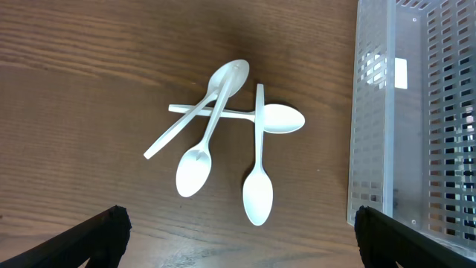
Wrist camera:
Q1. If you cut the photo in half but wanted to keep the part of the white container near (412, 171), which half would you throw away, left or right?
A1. Left

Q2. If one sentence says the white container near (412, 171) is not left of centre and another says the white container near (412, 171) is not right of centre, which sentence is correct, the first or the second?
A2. The first

